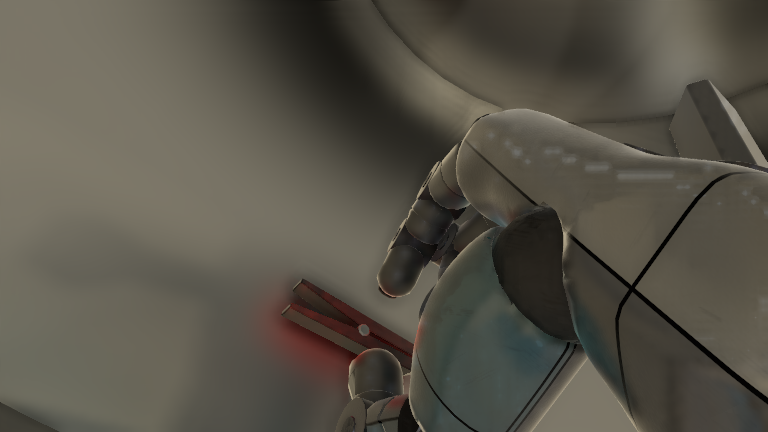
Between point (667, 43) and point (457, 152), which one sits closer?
point (457, 152)

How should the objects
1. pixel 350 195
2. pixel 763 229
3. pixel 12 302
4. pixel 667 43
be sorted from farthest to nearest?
pixel 667 43 → pixel 350 195 → pixel 12 302 → pixel 763 229

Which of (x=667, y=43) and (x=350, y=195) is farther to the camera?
(x=667, y=43)

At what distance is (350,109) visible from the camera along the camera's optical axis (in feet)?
1.013

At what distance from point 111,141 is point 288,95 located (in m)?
0.117

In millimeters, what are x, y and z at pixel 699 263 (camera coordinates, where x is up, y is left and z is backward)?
(-7, -47, -67)

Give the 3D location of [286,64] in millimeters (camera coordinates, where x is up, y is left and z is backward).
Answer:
(91, 58, -267)

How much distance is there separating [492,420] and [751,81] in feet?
1.350

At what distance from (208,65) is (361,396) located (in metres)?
0.164

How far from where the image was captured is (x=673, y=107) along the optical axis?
0.393 metres

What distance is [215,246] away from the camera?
193mm

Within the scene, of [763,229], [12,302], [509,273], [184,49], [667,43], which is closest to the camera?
[763,229]

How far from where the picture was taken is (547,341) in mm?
92

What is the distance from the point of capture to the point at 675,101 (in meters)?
0.389

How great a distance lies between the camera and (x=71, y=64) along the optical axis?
152 millimetres

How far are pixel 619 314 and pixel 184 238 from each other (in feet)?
0.536

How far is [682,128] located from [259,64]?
327 millimetres

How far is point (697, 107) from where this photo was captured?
0.334 m

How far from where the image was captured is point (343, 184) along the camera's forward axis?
272 millimetres

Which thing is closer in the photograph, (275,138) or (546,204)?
(546,204)

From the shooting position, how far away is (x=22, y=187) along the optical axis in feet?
0.444

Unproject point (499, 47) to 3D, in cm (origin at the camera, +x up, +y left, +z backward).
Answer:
(14.8, -10.2, -39.2)

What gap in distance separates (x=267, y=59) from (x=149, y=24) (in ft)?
0.251
